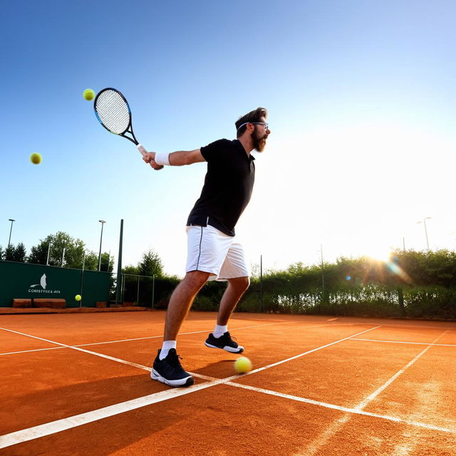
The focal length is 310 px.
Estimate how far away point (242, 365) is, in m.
2.416
